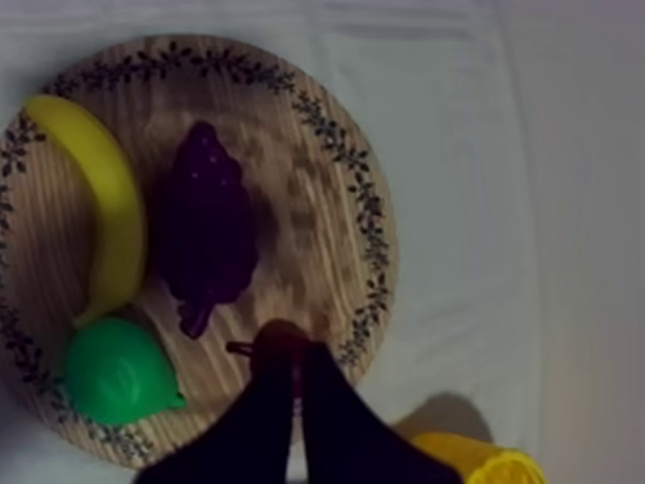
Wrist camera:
Distance of the green toy pear near (116, 373) from the lens? Round it. Tell me briefly.
Answer: Approximately 10 in.
What is the distance between the spot at pixel (164, 403) and the spot at pixel (27, 139), measured point to point? Round it. Tell me briefly.
Answer: Around 7 in, point to point.
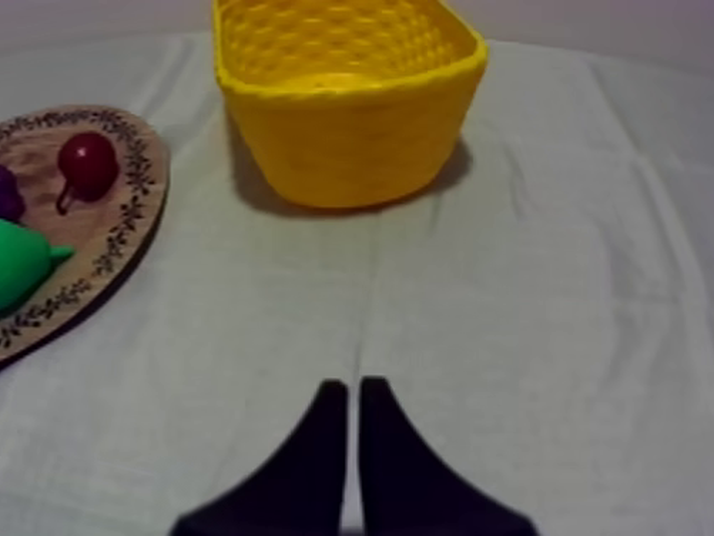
Distance of the spot at pixel (694, 429) from the lens? Round it. Tell me briefly.
Answer: Approximately 10 in.
What is the distance between the spot at pixel (180, 325) and the spot at pixel (412, 282), measured point to point? Round it. Tell me briefly.
Answer: Around 6 in, point to point.
